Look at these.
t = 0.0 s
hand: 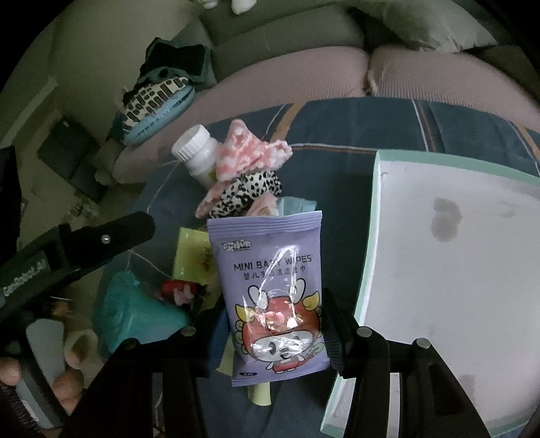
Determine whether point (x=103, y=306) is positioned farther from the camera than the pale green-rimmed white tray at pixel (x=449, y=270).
yes

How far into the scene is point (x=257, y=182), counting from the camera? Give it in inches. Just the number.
7.7

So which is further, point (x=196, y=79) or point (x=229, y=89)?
point (x=196, y=79)

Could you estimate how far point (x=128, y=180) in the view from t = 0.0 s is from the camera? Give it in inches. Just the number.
39.5

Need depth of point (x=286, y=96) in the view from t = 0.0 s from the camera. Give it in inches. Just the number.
15.0

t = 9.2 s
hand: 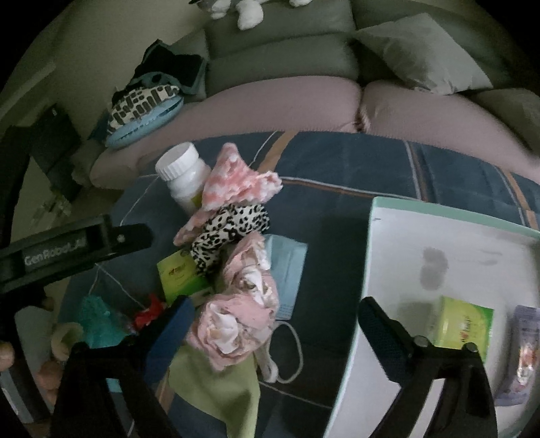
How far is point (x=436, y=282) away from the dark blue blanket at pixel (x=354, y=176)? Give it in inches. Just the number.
6.2

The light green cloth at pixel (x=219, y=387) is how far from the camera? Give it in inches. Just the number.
4.9

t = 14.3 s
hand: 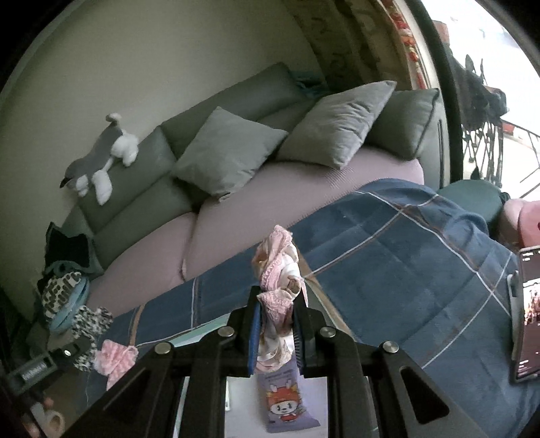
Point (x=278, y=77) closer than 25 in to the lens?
no

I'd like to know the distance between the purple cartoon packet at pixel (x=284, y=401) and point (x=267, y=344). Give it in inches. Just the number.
5.6

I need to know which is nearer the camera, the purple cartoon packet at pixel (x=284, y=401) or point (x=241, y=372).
point (x=241, y=372)

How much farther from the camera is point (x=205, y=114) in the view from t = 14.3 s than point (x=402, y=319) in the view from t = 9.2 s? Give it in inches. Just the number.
29.2

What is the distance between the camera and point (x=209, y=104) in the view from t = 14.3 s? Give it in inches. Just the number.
34.7

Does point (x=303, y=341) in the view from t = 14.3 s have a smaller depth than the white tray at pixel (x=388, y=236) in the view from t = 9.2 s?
yes

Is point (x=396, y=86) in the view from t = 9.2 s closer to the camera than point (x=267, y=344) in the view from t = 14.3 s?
no

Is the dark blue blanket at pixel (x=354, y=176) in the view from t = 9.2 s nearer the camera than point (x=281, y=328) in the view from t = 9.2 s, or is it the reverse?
point (x=281, y=328) in the view from t = 9.2 s

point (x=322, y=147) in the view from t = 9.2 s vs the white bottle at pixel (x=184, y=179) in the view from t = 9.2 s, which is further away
point (x=322, y=147) in the view from t = 9.2 s

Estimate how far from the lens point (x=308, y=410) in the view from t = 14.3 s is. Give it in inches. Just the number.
6.9

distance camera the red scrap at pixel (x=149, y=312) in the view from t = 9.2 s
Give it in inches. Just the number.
6.8

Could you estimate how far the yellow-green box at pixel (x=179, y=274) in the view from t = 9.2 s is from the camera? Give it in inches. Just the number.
7.4

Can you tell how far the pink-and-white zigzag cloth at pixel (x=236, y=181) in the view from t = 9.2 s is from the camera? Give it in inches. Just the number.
8.1

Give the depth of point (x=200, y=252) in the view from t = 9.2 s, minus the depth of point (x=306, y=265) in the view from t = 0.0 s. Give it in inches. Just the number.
2.8

